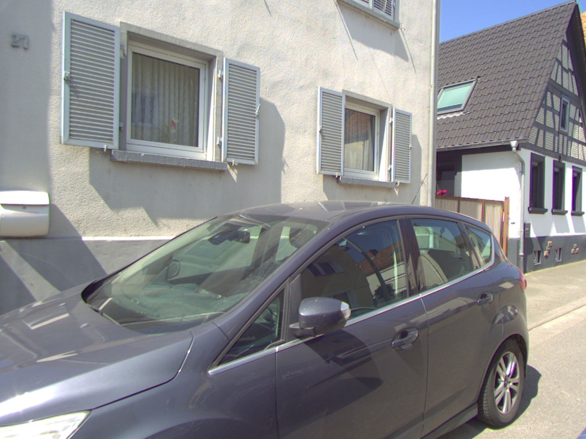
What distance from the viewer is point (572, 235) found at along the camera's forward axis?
13.3 m

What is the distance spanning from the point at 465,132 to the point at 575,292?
4.99m

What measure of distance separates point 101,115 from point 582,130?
50.8ft

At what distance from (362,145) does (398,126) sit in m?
0.65

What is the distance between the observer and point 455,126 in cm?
1200

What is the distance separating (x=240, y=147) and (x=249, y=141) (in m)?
0.15

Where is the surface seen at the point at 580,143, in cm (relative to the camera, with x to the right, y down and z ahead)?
(949, -242, 1394)

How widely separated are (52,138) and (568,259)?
14.4m

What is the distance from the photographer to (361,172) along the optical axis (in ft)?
22.0

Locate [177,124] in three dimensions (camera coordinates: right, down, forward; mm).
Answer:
(-1413, -1111, 4946)

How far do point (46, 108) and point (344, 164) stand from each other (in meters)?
3.90

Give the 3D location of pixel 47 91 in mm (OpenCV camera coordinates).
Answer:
(-2282, -1145, 3717)

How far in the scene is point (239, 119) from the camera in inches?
195

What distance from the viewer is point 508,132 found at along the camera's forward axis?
1061 cm

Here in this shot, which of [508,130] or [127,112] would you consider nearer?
[127,112]

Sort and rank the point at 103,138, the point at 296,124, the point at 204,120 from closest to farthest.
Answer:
the point at 103,138
the point at 204,120
the point at 296,124

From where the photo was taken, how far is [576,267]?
12305 millimetres

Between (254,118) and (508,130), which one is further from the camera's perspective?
(508,130)

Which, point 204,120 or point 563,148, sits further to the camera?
point 563,148

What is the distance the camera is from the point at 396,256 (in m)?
3.60

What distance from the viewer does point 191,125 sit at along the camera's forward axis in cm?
505

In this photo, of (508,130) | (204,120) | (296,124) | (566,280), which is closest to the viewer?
(204,120)

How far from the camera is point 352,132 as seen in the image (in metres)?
6.93
